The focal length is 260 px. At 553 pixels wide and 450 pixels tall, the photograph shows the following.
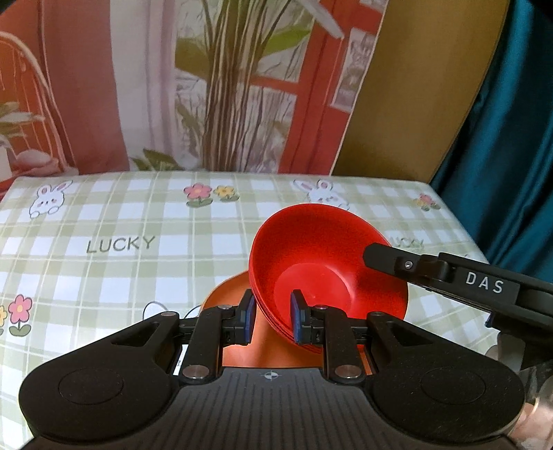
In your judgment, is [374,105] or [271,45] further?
[374,105]

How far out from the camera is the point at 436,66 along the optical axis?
0.32m

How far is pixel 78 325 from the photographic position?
189mm

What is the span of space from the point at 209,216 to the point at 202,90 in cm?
18.1

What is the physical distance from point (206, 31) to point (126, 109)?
0.16 m

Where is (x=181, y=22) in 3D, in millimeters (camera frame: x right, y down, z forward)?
(-110, -261, 225)

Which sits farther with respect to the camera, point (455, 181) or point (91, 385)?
point (455, 181)

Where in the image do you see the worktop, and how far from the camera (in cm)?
(121, 222), 28.6 cm

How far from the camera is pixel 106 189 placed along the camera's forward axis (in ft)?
1.05

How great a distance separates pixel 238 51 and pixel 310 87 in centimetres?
12.1

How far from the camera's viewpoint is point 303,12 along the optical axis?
0.24 meters

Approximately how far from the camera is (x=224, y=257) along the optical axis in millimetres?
283

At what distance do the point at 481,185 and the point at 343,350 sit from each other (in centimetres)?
58.5

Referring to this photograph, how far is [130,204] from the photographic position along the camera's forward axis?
309 millimetres

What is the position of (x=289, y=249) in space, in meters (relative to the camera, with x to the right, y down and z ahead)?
(0.015, 0.012, 0.197)

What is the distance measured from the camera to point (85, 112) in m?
0.28

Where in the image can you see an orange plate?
[238,349]

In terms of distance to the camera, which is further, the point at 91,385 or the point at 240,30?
the point at 240,30

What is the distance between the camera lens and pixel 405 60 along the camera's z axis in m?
0.32
